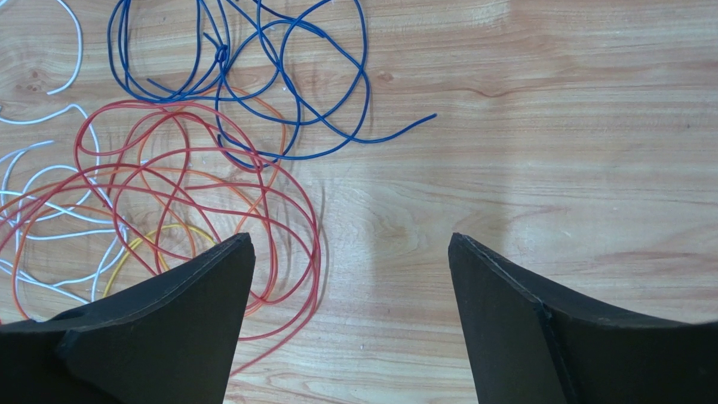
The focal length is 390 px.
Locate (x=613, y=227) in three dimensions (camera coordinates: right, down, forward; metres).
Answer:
(0.128, 0.013, 0.195)

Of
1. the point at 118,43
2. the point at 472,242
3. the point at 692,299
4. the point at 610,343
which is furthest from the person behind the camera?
the point at 118,43

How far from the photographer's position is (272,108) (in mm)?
241

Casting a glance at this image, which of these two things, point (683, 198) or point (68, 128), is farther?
point (68, 128)

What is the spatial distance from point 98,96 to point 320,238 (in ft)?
0.653

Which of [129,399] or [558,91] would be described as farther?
[558,91]

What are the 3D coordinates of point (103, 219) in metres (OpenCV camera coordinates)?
(-0.186, 0.012, 0.274)

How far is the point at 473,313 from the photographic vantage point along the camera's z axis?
0.392ft

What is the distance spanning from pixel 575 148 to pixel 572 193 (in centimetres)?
2.3

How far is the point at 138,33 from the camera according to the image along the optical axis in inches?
10.52

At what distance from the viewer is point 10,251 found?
29.6 centimetres

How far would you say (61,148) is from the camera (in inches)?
11.18

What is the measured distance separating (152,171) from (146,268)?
0.221 feet

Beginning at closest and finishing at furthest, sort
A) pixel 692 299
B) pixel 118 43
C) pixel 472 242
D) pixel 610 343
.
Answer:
pixel 610 343 → pixel 472 242 → pixel 692 299 → pixel 118 43

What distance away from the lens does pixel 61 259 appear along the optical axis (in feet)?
0.930

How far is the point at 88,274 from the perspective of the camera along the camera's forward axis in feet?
0.908

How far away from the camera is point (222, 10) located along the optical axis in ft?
0.821

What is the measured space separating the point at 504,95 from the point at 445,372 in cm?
15.5

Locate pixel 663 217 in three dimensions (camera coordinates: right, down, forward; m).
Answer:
(0.149, 0.007, 0.190)

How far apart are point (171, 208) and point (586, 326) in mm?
257

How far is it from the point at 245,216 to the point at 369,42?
5.18 inches

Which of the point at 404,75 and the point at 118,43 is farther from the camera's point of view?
the point at 118,43

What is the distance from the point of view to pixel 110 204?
272 mm
